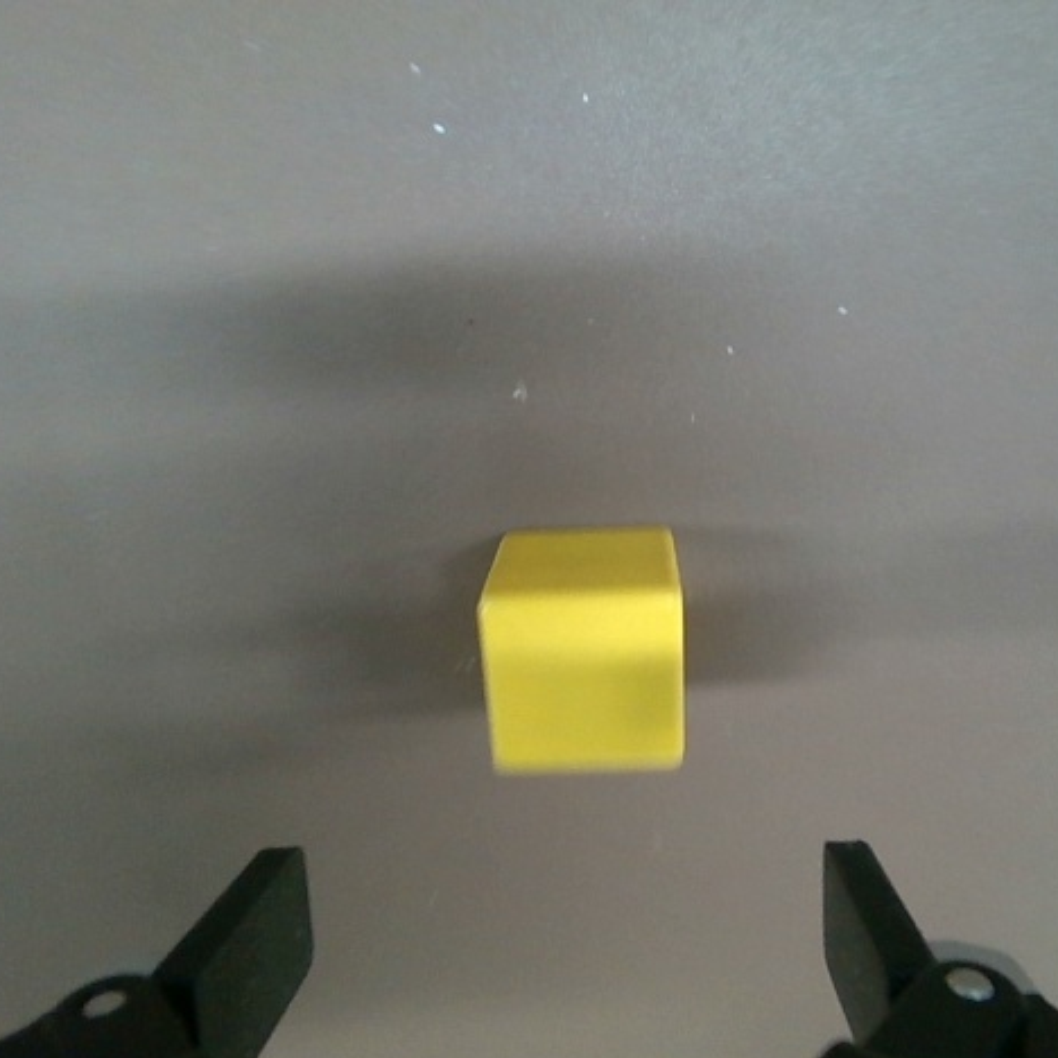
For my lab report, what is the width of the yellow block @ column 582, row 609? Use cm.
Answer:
4.9
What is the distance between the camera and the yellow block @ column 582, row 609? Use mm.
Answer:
213
